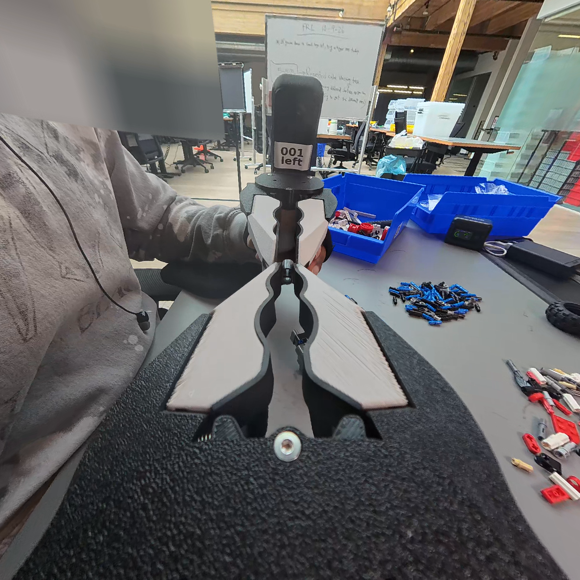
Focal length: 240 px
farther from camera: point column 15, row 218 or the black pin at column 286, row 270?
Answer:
Point column 15, row 218.
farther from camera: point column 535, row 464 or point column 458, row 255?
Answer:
Point column 458, row 255.
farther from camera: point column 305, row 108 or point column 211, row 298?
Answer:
Point column 211, row 298.
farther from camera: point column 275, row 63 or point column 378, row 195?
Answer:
Point column 275, row 63.
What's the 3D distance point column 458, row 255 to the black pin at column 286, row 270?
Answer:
20.8 in.
